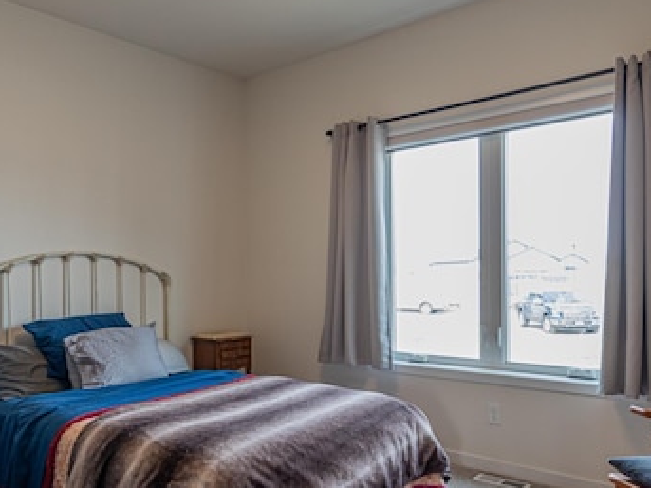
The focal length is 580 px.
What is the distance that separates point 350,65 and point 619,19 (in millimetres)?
1726

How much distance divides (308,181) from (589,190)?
1969mm

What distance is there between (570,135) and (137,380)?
9.13ft

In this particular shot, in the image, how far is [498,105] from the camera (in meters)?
3.41

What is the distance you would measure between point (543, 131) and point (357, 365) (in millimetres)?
1846

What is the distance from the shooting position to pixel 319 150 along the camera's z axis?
169 inches

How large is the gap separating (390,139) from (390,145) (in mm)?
37

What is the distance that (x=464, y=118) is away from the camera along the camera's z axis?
3.56m

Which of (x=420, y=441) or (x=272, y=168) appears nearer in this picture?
(x=420, y=441)

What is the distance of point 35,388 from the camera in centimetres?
312

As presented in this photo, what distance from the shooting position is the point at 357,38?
4063mm

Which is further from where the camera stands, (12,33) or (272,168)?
(272,168)

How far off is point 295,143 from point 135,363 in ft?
6.74

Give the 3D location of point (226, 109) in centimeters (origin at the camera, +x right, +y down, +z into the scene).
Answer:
(-79, -106, 472)

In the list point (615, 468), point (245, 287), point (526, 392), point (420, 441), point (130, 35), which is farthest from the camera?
point (245, 287)

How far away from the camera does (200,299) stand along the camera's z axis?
14.5 ft

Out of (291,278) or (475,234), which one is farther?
(291,278)

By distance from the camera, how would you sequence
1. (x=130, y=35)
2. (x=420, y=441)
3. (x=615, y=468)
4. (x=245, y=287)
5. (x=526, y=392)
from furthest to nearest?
(x=245, y=287) → (x=130, y=35) → (x=526, y=392) → (x=420, y=441) → (x=615, y=468)

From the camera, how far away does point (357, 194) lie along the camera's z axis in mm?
3877

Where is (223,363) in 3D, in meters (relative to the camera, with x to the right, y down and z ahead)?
(-0.75, 0.88, 4.18)

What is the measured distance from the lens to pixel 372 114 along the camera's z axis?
399cm

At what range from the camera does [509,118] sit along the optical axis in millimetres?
3392

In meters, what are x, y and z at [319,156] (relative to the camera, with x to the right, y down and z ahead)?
(-0.04, -0.63, 4.29)
